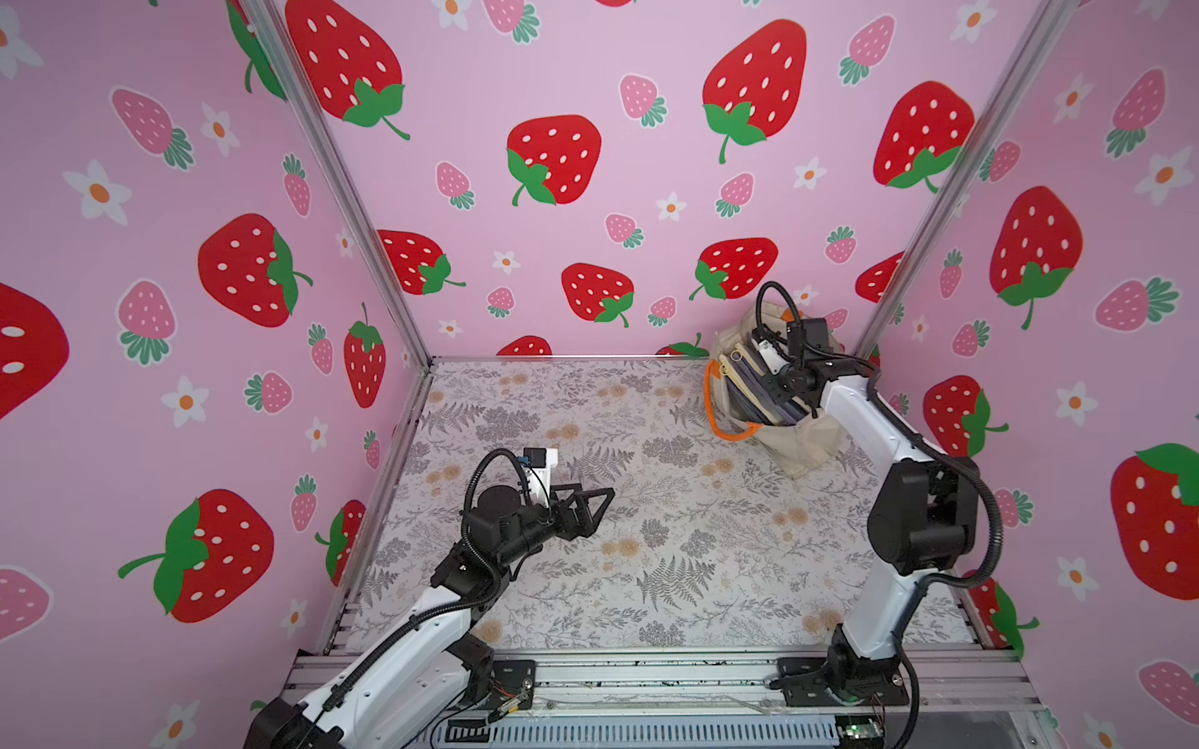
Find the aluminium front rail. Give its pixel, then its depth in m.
(952, 701), 0.745 m
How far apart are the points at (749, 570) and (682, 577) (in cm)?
13.2
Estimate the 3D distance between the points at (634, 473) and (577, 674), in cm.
40.1
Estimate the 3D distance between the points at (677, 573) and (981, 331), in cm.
72.9
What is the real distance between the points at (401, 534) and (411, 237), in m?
0.63
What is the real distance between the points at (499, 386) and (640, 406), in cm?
37.1
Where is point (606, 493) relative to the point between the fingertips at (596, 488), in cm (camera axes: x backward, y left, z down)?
5.1, -1.8, -0.2
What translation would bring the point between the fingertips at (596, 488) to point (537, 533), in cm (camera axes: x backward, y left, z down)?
9.8, 8.2, 4.9
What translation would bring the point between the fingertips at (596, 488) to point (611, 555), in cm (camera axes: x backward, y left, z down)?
-12.6, -2.5, 15.7
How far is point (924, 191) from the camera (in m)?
0.93
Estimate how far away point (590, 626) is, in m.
0.82
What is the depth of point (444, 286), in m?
1.10
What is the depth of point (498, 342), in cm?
122.9
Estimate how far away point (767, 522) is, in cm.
94.2
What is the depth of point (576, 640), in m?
0.80
